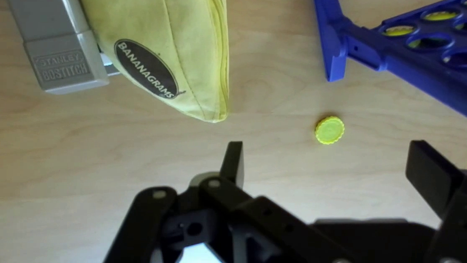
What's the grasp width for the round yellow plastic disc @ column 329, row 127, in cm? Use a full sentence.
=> For the round yellow plastic disc @ column 329, row 127, the width is 3.2 centimetres.
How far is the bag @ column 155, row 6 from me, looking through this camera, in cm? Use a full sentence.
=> The bag @ column 155, row 6 has a depth from the camera of 18.6 centimetres.
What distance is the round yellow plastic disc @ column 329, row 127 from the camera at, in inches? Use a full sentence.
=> The round yellow plastic disc @ column 329, row 127 has a depth from the camera of 12.6 inches.
